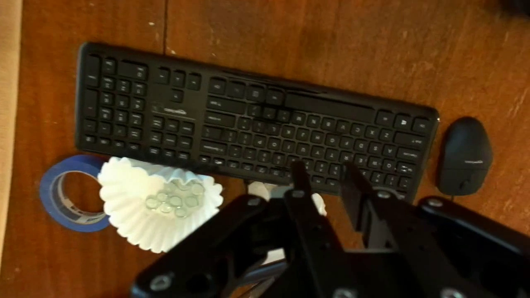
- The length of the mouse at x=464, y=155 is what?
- Best guess, 10.4cm.
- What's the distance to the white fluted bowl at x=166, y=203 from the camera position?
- Depth: 43.5cm.
